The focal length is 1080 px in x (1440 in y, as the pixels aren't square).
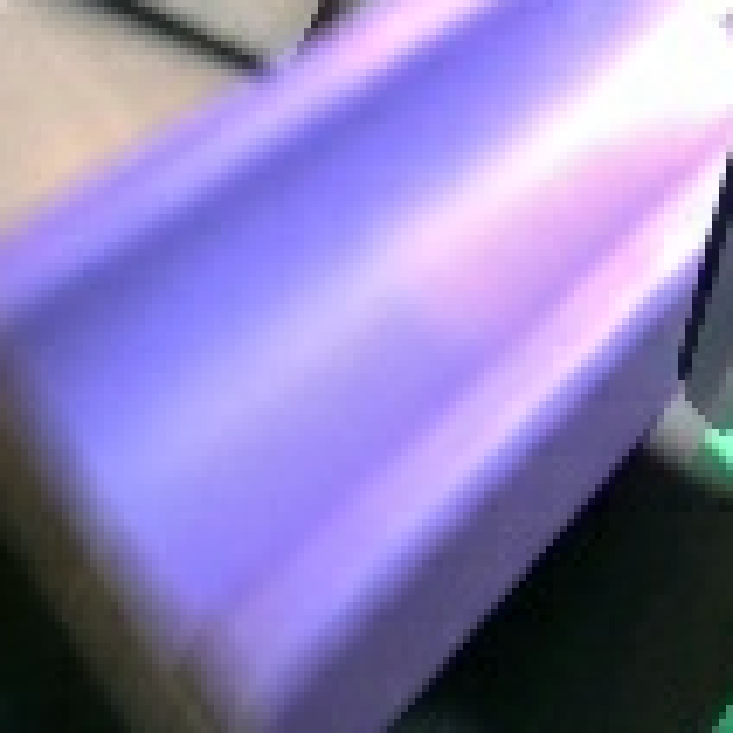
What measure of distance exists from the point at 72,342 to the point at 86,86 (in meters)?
0.207

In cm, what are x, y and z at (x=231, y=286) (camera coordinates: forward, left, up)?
(14.9, 1.8, 0.8)

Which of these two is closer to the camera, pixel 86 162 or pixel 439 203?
pixel 439 203

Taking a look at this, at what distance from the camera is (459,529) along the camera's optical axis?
124 mm

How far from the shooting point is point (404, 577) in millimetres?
118

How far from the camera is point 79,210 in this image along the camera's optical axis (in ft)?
0.443

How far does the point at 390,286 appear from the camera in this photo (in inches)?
6.33

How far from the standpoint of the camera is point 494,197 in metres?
0.172

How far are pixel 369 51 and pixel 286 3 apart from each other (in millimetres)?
357

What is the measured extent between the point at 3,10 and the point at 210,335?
21.3 centimetres

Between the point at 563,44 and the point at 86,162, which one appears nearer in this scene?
the point at 563,44

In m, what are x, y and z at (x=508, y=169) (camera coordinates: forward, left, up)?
(0.175, -0.023, 0.024)

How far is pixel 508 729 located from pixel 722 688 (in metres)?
0.038

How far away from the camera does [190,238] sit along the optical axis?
14.3 centimetres

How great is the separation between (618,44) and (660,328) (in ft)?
0.203

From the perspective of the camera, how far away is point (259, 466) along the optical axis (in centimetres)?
14.4

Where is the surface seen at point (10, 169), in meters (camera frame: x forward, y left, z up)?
(0.252, 0.082, 0.034)

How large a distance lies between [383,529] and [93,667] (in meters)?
0.031

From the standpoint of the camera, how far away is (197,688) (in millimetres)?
101

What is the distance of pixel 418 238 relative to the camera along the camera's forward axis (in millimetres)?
165
